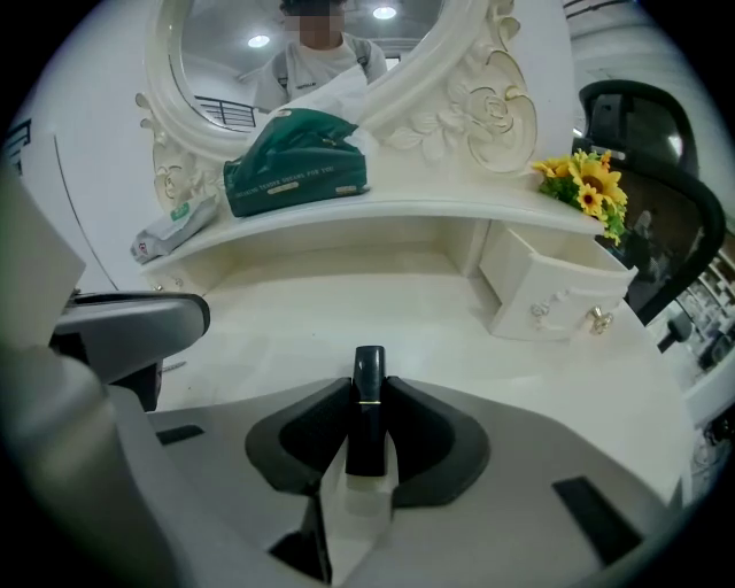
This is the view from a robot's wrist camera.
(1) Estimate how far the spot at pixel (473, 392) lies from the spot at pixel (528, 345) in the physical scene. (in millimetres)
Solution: 70 mm
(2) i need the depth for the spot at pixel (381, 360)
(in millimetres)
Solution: 113 mm
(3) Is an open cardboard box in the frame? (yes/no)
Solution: No
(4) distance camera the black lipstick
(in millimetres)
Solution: 103 mm
